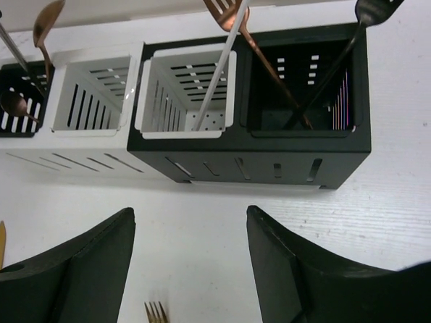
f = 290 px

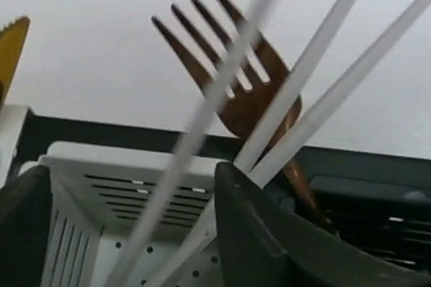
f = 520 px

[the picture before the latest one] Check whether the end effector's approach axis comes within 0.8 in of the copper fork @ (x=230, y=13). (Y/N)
N.
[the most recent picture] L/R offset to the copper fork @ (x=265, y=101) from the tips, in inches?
Right: 1.6 in.
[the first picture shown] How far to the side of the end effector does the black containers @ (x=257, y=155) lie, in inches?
Right: 2.0 in.
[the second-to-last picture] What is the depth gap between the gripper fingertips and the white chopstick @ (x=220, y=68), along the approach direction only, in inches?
5.8 in.
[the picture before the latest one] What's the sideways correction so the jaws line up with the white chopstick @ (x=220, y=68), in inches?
Right: 0.9 in.
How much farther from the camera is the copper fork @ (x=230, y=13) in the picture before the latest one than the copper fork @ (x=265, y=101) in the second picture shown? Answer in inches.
2.5 in.
